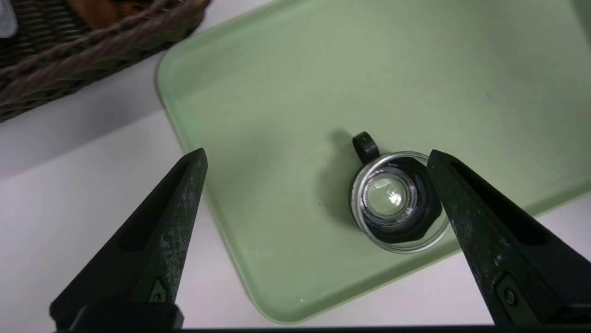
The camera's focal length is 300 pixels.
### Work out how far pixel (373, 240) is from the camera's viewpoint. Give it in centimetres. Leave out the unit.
22.2

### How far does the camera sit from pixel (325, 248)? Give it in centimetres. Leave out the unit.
27.2

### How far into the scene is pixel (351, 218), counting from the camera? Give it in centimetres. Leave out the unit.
27.2

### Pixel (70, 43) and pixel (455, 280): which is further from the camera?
pixel (455, 280)

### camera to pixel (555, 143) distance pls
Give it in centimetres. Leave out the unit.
27.1

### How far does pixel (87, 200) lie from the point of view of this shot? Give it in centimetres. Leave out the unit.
27.5

